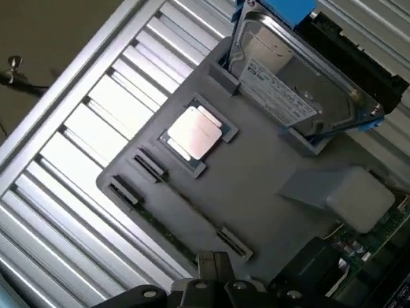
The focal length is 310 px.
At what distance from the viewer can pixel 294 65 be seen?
0.186 m

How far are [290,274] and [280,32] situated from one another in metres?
0.198

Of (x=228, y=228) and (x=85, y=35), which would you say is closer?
(x=228, y=228)

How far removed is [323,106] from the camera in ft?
0.671

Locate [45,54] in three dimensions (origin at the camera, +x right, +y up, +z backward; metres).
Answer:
(-0.664, 0.416, -1.235)

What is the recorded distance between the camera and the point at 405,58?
1.084 ft

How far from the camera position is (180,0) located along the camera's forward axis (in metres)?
0.326

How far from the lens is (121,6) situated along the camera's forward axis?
0.322 m

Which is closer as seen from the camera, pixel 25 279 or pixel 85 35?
pixel 25 279

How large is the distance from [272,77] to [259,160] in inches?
4.32

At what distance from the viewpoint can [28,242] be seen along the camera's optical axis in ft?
1.025

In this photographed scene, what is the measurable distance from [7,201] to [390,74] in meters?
0.351

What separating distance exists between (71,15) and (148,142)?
1.209 meters

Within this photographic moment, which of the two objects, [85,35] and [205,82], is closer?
[205,82]

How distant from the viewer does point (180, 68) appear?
0.322 meters

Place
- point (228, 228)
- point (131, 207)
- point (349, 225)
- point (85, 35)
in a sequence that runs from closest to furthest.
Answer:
point (349, 225)
point (131, 207)
point (228, 228)
point (85, 35)

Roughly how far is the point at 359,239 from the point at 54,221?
284 millimetres

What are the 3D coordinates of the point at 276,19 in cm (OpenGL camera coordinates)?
(3.9, 7.3, -16.8)

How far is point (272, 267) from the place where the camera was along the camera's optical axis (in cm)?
30.7

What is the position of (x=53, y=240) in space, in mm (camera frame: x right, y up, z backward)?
(-156, -89, -313)

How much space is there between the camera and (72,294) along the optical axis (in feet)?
1.025

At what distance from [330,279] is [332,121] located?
0.384ft

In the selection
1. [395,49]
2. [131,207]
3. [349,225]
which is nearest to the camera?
[349,225]
